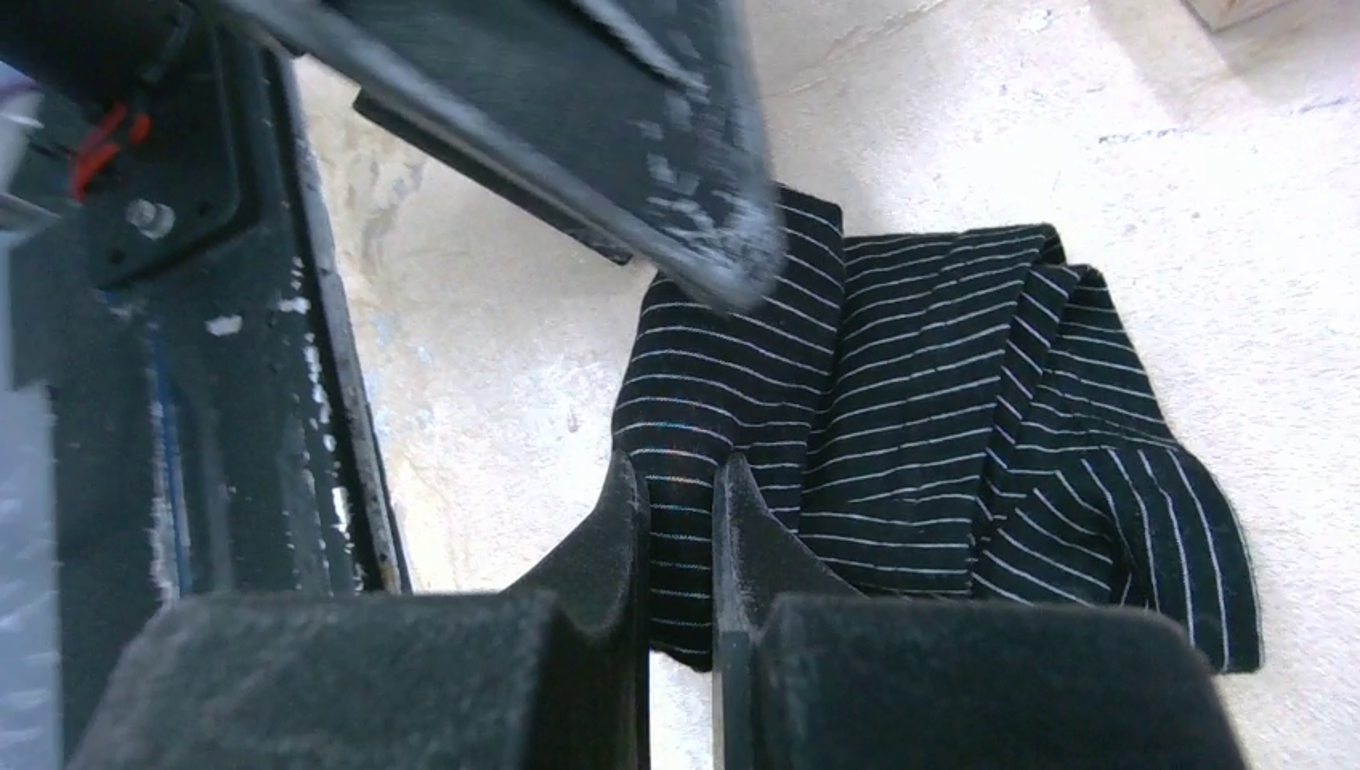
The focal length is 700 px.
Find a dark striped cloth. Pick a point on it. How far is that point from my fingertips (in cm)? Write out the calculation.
Where the fingertips would meet: at (685, 468), depth ≈ 15.0 cm
Dark striped cloth: at (927, 392), depth ≈ 15.4 cm
Ahead = object depth − fingertip depth = 15.4 − 15.0 = 0.4 cm
Right of the fingertips ≈ 5.3 cm
Down from the fingertips ≈ -1.6 cm
Total distance = √(ahead² + right² + down²) = √(0.4² + 5.3² + (-1.6)²) = 5.6 cm
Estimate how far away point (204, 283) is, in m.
0.248
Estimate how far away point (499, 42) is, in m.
0.084
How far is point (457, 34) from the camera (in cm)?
8.2
